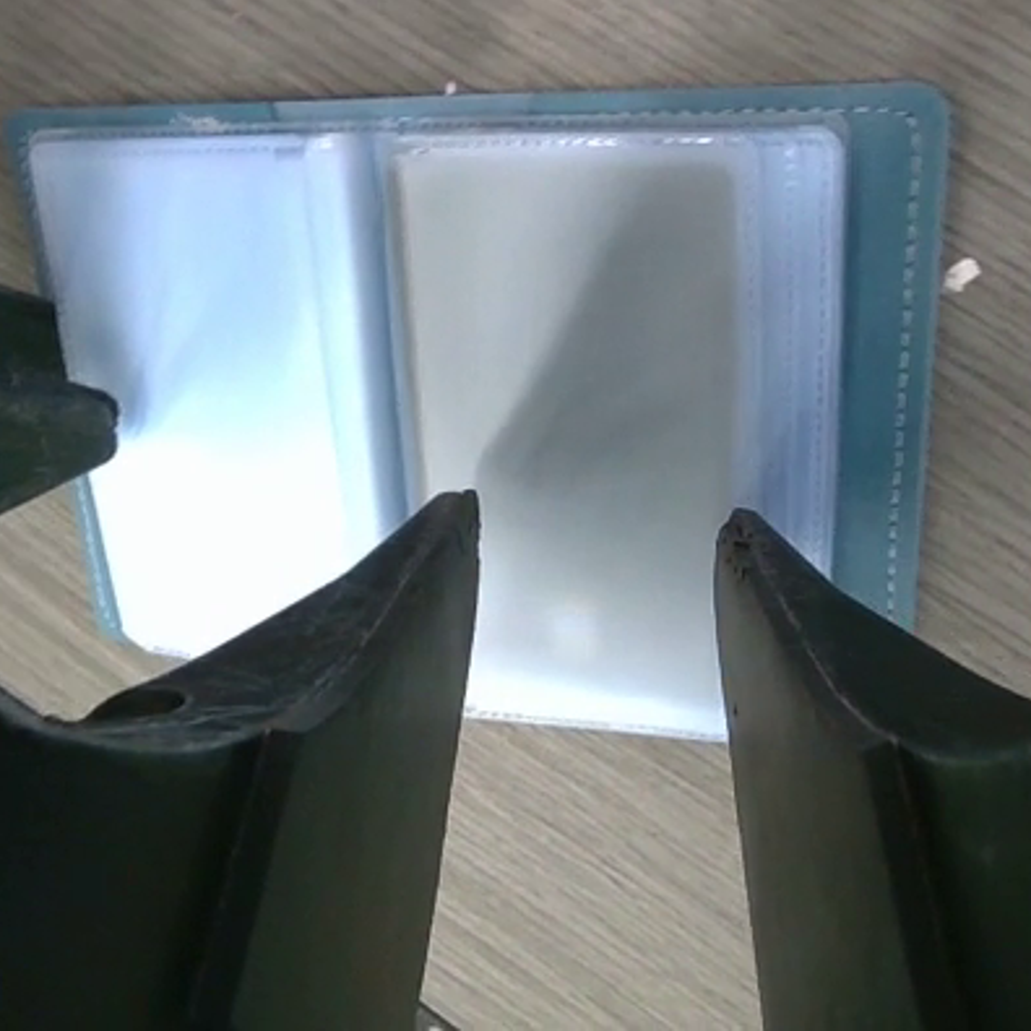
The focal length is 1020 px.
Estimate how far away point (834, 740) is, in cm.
6.9
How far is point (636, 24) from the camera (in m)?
0.144
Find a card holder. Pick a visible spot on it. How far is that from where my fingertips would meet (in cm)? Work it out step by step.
Where the fingertips would meet: pixel (591, 528), depth ≈ 14.9 cm
Card holder: pixel (633, 316), depth ≈ 15.3 cm
Forward = object depth − fingertip depth = 15.3 − 14.9 = 0.4 cm
Right of the fingertips ≈ 0.6 cm
Down from the fingertips ≈ -3.1 cm
Total distance = √(forward² + right² + down²) = √(0.4² + 0.6² + (-3.1)²) = 3.2 cm
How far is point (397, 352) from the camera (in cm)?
16.5
